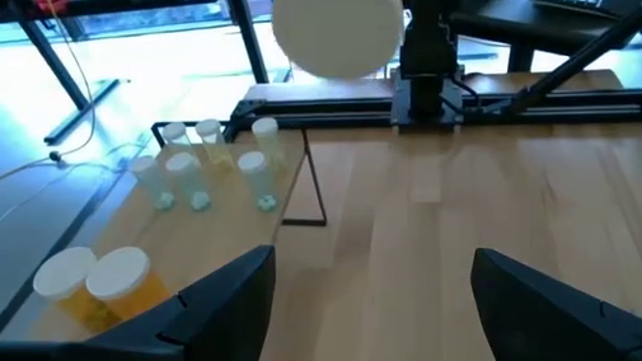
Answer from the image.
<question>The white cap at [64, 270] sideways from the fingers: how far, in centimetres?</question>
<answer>23 left</answer>
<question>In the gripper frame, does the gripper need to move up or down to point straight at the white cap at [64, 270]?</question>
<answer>down</answer>
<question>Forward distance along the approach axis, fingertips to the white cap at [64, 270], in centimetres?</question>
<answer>19</answer>
